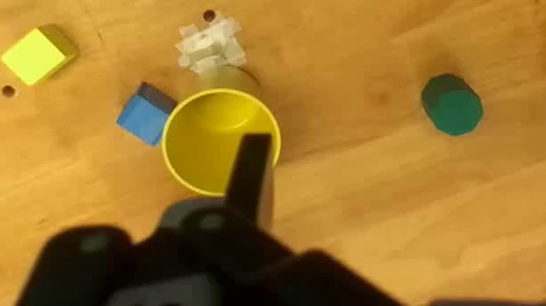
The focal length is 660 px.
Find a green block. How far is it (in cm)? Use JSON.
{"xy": [452, 105], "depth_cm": 49.0}
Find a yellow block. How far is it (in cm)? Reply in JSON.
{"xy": [37, 55], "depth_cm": 45.4}
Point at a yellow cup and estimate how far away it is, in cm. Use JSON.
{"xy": [204, 146], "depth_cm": 48.7}
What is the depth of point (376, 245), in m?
0.571
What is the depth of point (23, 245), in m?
0.533
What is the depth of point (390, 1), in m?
0.499
